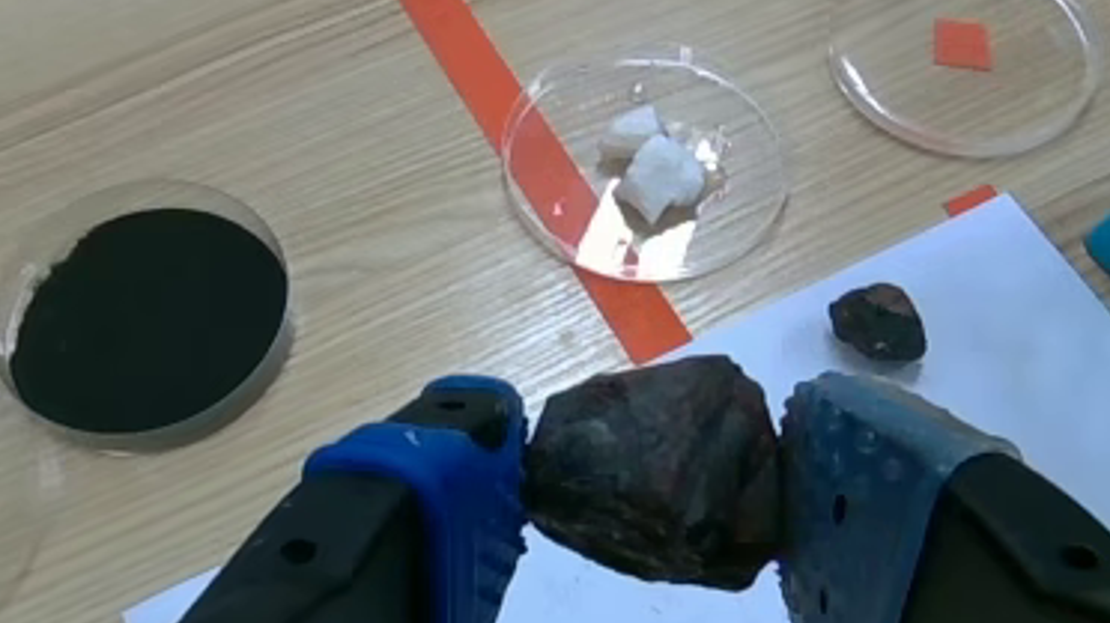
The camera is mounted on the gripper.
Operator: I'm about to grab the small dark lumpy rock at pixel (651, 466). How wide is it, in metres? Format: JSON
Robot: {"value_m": 0.03}
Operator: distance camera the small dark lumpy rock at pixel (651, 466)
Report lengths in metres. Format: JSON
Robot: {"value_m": 0.13}
